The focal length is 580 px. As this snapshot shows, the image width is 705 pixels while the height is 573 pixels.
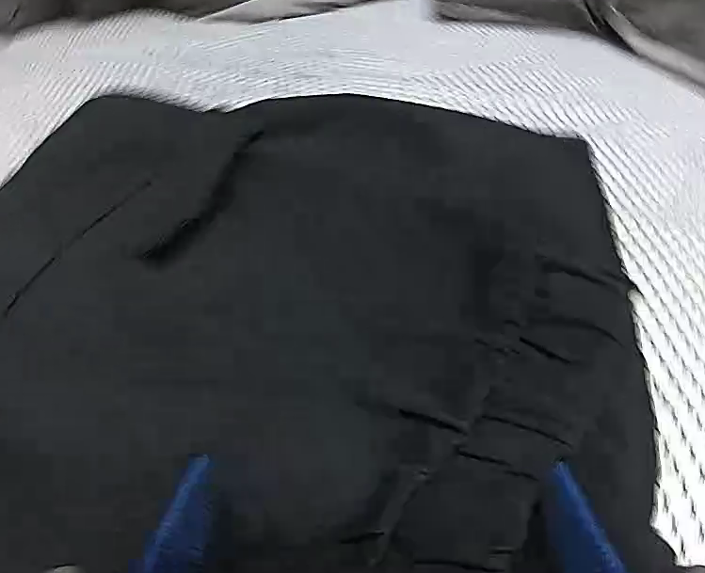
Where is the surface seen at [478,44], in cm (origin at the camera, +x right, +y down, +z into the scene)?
(12.1, -23.7, 51.9)

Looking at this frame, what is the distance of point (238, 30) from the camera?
22.49 inches

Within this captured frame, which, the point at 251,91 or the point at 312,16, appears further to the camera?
the point at 312,16

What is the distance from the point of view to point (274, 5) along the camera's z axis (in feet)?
2.030

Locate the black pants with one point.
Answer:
(318, 329)

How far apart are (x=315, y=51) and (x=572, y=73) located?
0.776 feet

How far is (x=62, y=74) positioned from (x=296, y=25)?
25.1cm

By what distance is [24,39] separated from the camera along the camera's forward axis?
63.4 centimetres

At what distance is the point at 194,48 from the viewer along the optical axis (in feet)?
1.744

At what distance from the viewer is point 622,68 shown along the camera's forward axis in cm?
47.6

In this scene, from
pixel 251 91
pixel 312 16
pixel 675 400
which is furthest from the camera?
pixel 312 16

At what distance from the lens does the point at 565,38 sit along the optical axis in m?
0.532

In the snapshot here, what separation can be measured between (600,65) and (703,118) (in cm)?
11.8

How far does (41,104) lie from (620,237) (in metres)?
0.474

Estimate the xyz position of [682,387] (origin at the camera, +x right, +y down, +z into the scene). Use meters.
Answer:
(0.137, 0.041, 0.208)

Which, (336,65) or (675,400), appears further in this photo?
(336,65)

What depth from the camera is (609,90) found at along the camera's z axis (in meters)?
0.438

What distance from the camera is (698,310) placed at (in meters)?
0.242
